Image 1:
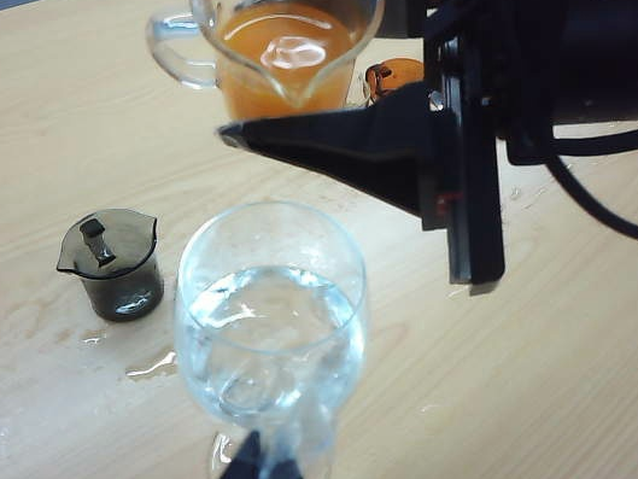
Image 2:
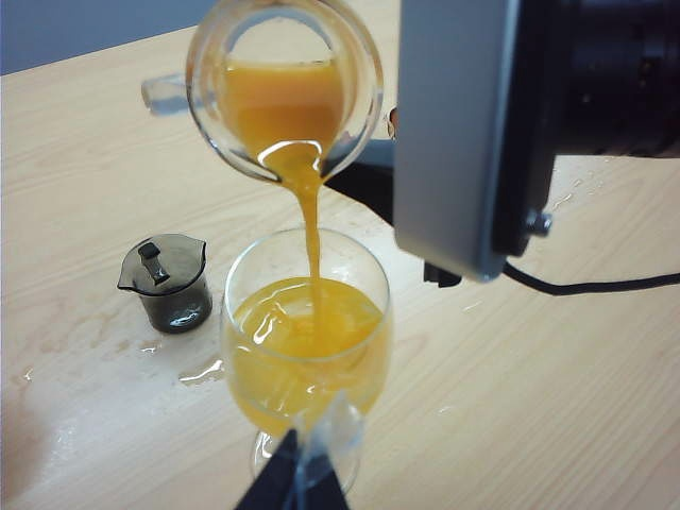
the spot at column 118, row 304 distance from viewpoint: 15.9 inches
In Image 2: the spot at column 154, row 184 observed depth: 19.5 inches
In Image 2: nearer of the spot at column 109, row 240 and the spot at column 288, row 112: the spot at column 288, row 112
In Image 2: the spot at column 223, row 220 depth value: 18.6 inches
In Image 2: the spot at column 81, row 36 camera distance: 24.6 inches
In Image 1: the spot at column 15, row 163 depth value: 18.9 inches
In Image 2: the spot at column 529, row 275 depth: 17.9 inches
